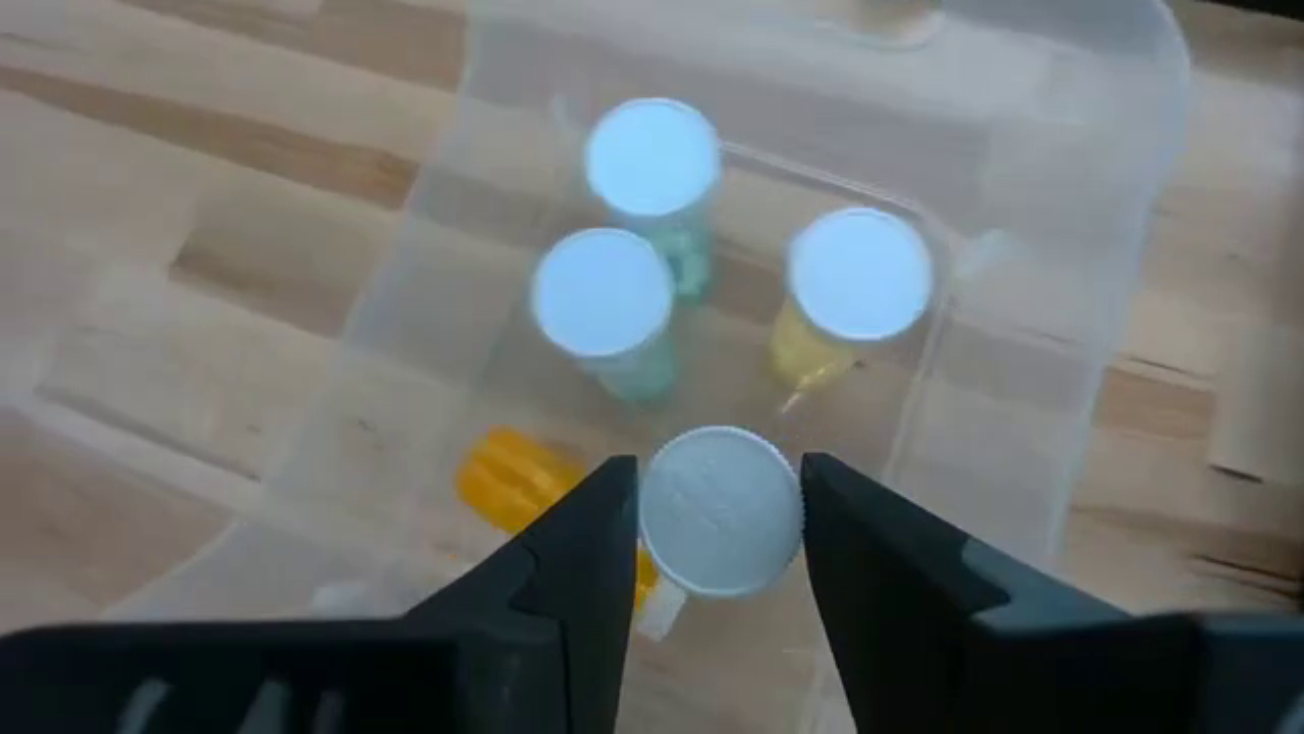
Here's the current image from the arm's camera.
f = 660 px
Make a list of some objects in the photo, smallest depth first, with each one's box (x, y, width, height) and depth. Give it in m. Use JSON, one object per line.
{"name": "orange bottle", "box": [456, 426, 202, 182], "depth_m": 0.171}
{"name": "clear plastic bin", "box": [120, 0, 1068, 732], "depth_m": 0.202}

